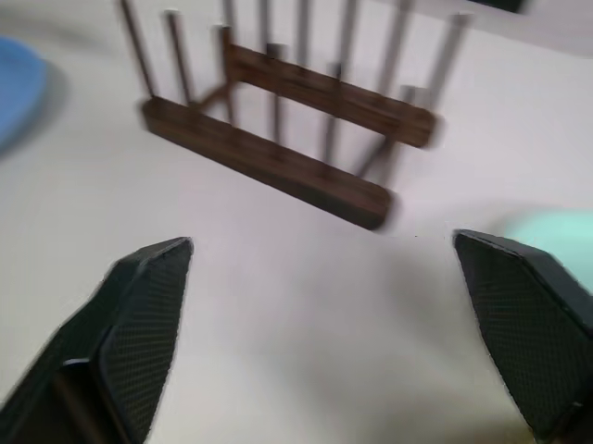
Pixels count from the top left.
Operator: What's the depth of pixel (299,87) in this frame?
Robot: Approximately 32.2 cm
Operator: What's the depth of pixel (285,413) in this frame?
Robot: Approximately 17.2 cm
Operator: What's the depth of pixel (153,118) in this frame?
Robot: Approximately 28.0 cm
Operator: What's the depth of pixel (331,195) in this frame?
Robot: Approximately 24.7 cm
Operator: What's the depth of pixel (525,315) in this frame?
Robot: Approximately 7.1 cm
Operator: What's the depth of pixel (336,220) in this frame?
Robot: Approximately 25.0 cm
